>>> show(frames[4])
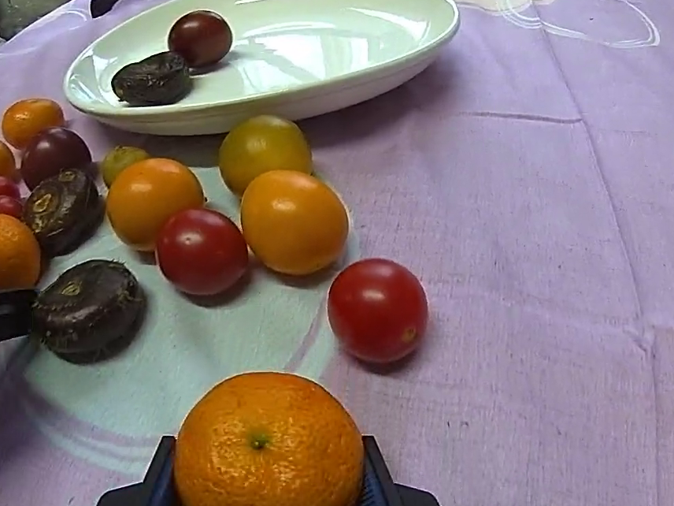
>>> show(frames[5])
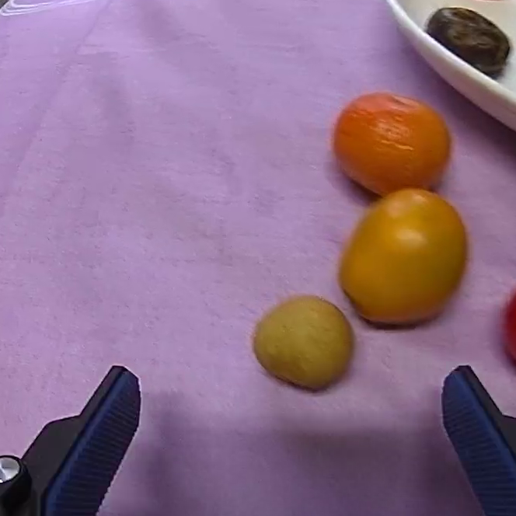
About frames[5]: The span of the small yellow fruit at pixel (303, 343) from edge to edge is 0.028m.
